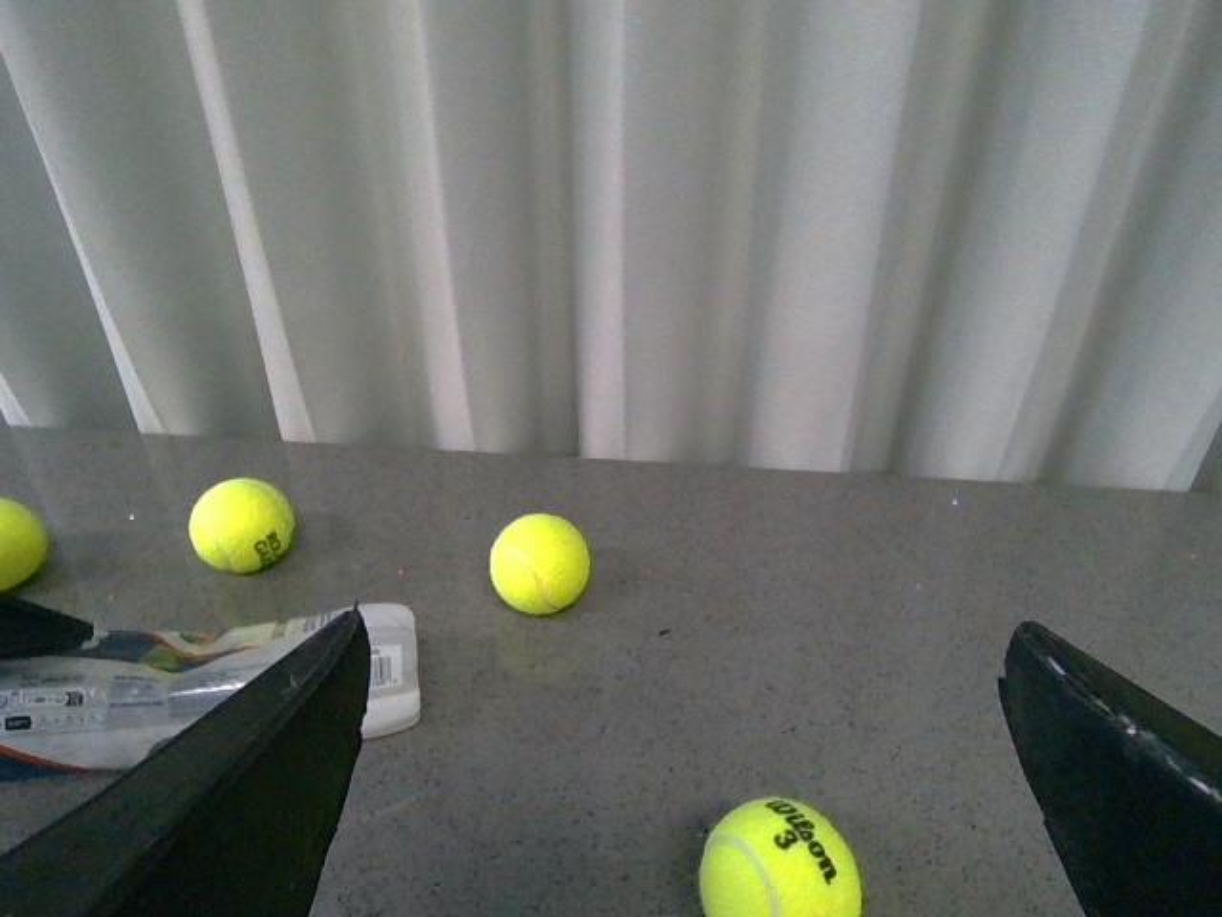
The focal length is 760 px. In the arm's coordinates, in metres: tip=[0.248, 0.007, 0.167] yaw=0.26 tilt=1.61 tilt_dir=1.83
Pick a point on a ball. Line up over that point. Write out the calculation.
Ball: at (778, 860)
Spot straight below the gripper: below the picture
Offset right in the picture ≈ 0.053 m
Offset up in the picture ≈ 0.118 m
Picture right, in the arm's axes = (cos(yaw), sin(yaw)) = (cos(0.26), sin(0.26)) = (0.966, 0.257)
Picture up, in the arm's axes = (-sin(yaw), cos(yaw)) = (-0.257, 0.966)
Move = offset right × picture right + offset up × picture up = 0.053 × (0.966, 0.257) + 0.118 × (-0.257, 0.966) = (0.021, 0.128) m
Goal = tip + move = (0.248, 0.007) + (0.021, 0.128) = (0.269, 0.135) m
Distance to move = √(0.021² + 0.128²) = 0.130 m
Lined up before moving (within 0.02 m)? 0.130 ≥ 0.02, so no
